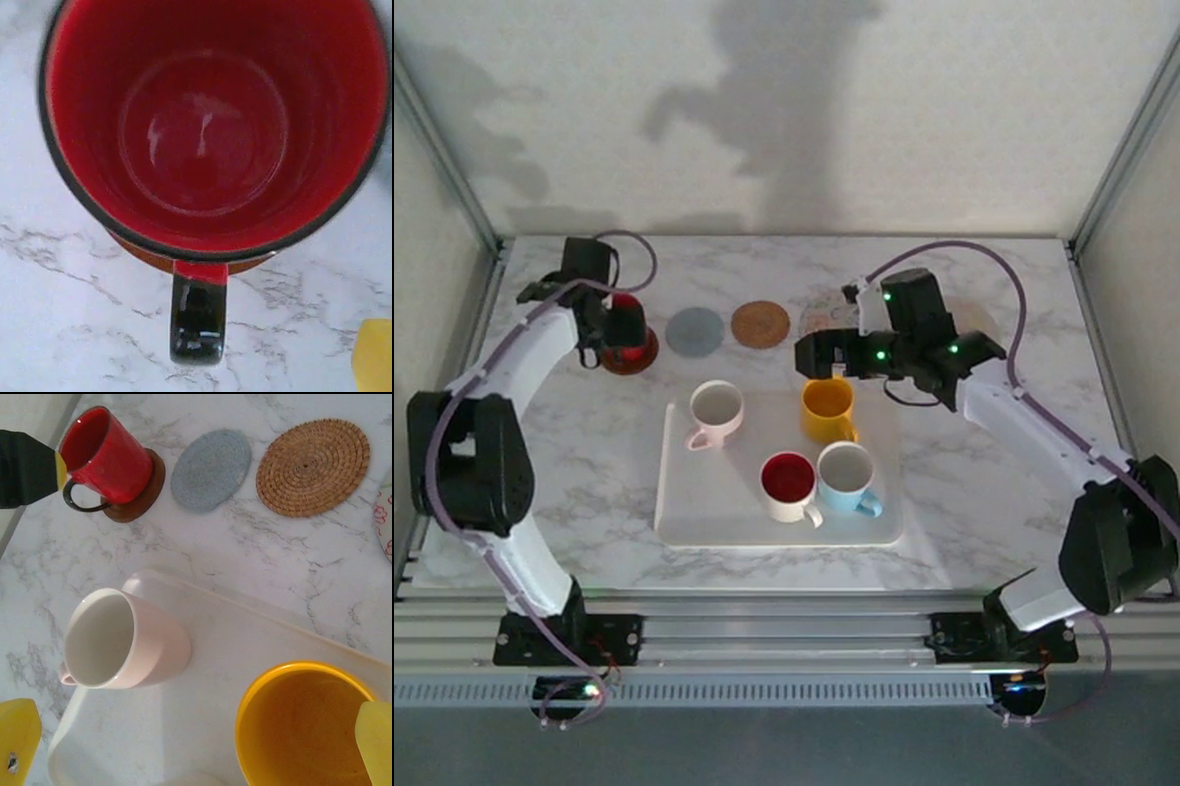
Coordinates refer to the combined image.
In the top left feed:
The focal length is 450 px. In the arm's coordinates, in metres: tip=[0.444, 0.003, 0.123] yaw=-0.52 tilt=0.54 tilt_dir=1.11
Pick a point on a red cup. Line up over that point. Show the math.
Red cup: pixel (216, 89)
Where the gripper would land: (163, 314)
Error right in the image ≈ 0.019 m
Error up in the image ≈ 0.079 m
Image right, in the arm's axes = (cos(yaw), sin(yaw)) = (cos(-0.52), sin(-0.52)) = (0.868, -0.497)
Image up, in the arm's axes = (-sin(yaw), cos(yaw)) = (0.497, 0.868)
Move = error right · image right + error up · image up = 0.019 · (0.868, -0.497) + 0.079 · (0.497, 0.868) = (0.056, 0.059) m
Target = tip + move = (0.444, 0.003) + (0.056, 0.059) = (0.500, 0.062) m
Distance to move = √(0.056² + 0.059²) = 0.081 m
Lined up before moving (within 0.02 m)? 0.081 ≥ 0.02, so no
